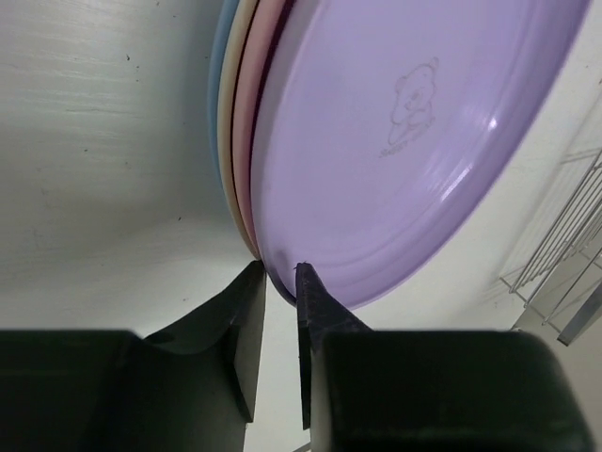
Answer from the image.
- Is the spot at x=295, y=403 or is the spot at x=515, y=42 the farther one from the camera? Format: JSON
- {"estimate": "spot at x=295, y=403"}
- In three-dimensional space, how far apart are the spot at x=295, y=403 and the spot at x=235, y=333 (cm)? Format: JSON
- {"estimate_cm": 32.4}
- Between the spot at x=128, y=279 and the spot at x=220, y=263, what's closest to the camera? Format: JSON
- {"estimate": "spot at x=128, y=279"}
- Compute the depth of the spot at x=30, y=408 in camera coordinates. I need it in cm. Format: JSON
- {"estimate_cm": 3.0}
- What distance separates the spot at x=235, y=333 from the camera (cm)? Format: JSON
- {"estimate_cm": 8.4}
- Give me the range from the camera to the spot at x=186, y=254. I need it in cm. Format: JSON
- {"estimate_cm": 18.6}
